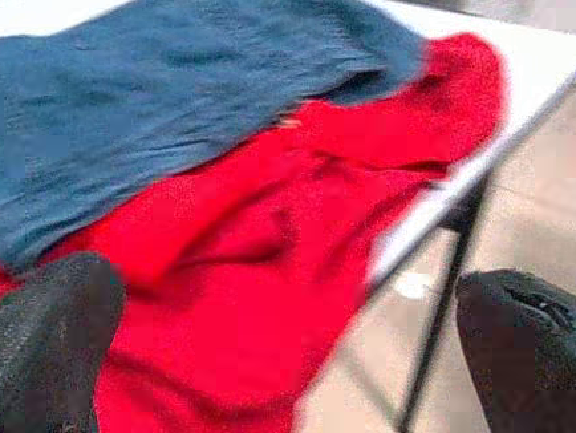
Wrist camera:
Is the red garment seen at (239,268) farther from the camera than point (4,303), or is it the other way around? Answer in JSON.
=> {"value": "red garment seen at (239,268)"}
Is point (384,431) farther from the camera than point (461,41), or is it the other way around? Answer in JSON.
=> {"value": "point (384,431)"}
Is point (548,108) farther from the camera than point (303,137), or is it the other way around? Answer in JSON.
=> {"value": "point (548,108)"}
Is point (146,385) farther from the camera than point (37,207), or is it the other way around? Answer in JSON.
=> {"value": "point (37,207)"}
